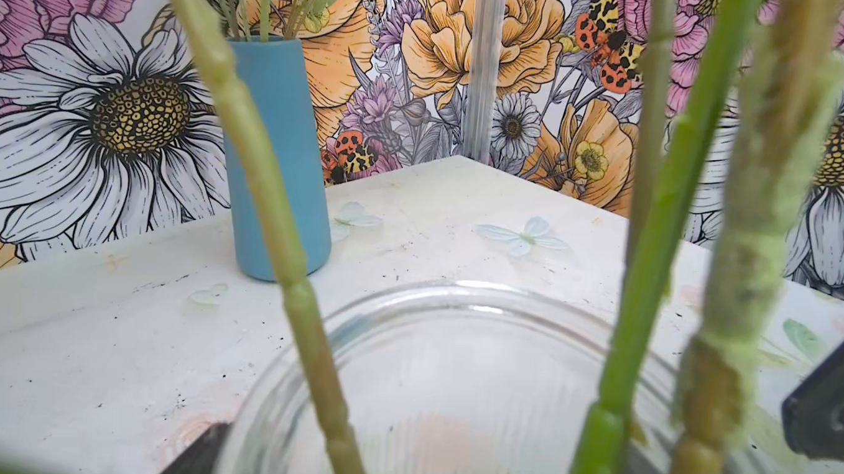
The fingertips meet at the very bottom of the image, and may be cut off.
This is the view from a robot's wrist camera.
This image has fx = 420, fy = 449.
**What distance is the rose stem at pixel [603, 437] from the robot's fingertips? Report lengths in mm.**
Looks like 50 millimetres.

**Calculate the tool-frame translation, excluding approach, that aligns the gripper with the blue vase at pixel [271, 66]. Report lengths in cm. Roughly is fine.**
Move 12 centimetres left and 3 centimetres up.

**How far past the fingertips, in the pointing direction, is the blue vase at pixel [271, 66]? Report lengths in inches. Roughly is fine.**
12 inches or so.

